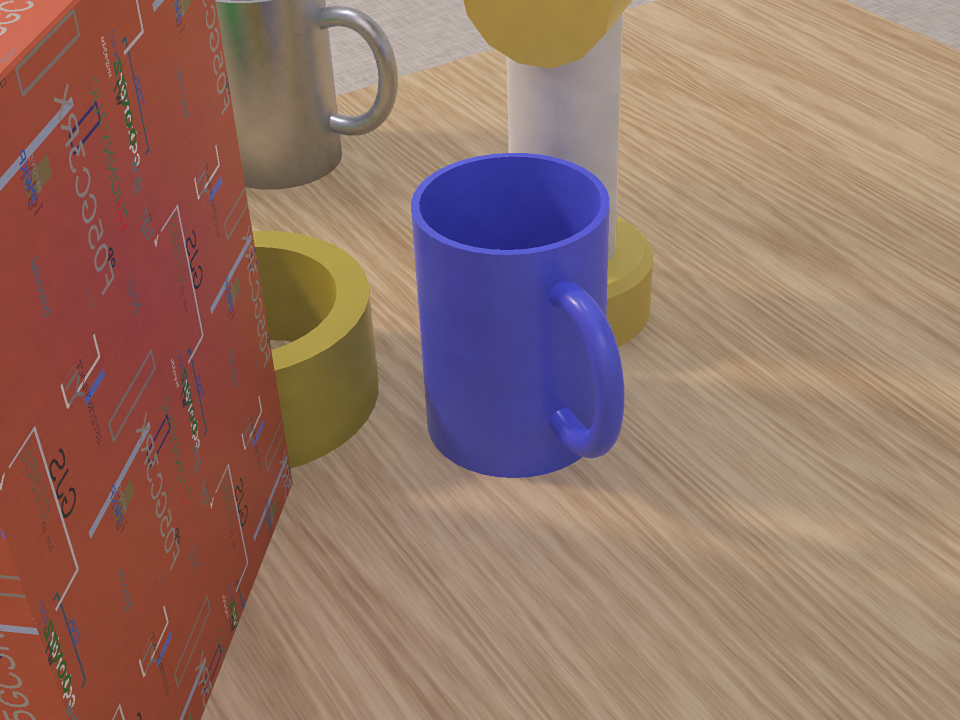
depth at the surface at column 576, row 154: 52.4 cm
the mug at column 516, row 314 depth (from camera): 46.5 cm
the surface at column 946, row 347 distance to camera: 56.7 cm
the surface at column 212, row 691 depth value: 43.5 cm
